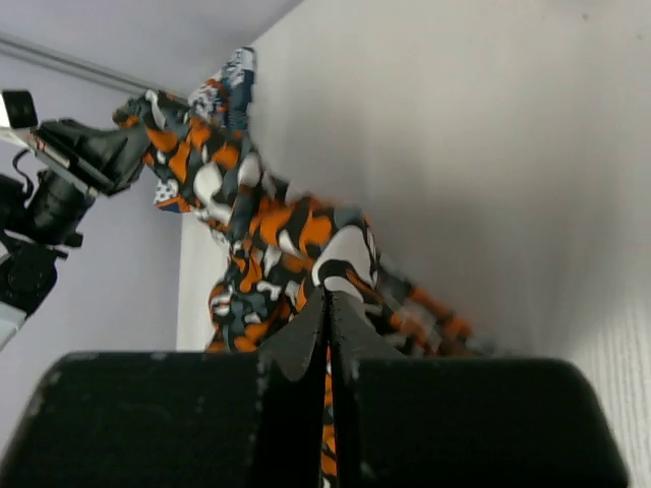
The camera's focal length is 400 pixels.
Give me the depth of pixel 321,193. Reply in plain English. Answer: It's roughly 56.8 centimetres from the lens.
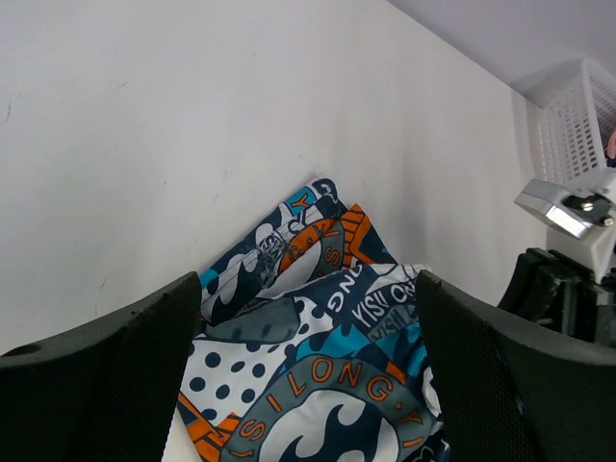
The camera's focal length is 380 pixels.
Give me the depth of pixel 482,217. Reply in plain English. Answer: It's roughly 51.8 centimetres from the lens.
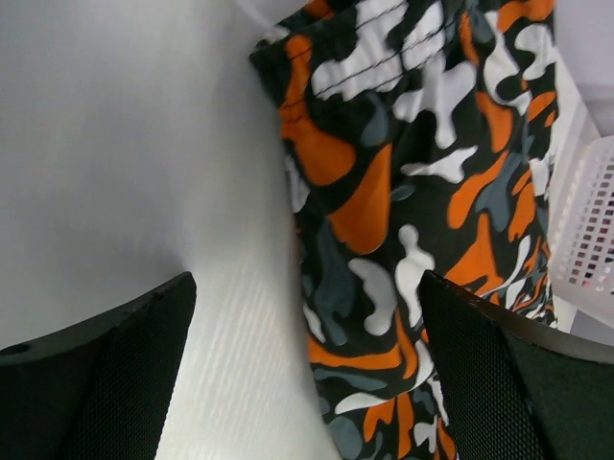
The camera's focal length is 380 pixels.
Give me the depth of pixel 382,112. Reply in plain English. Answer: It's roughly 12.4 centimetres from the lens.
